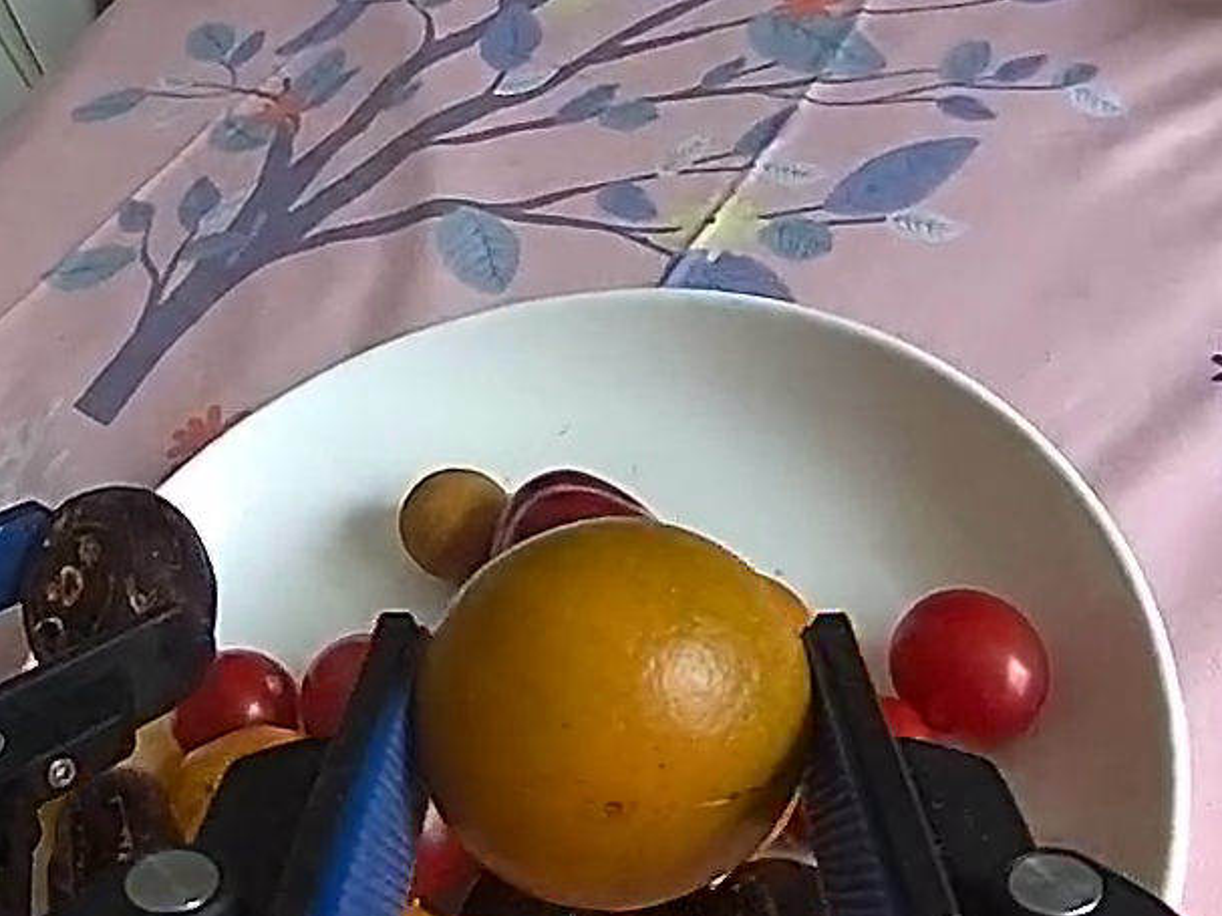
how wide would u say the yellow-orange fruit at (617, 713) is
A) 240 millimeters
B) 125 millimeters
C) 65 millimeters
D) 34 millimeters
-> D
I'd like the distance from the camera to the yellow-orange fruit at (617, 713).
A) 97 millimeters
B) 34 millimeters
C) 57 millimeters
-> A
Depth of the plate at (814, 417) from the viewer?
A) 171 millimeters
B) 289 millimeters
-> B
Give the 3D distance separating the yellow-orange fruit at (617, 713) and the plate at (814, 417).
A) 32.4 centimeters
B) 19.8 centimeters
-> B
